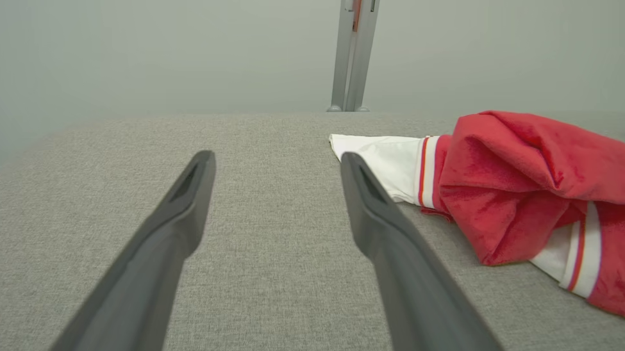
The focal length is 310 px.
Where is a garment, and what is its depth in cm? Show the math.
Location: (560, 202)
Edge pixels: (484, 264), (541, 117)
Span in the image = sqrt((541 - 484)^2 + (264 - 117)^2) = 158 px
Physical span ≈ 11.4 cm
Distance from the camera = focal length * physical span / span in the image = 310 * 11.4 / 158 = 22.4 cm
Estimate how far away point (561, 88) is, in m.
0.770
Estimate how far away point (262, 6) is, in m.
0.676
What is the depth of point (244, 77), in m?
0.756
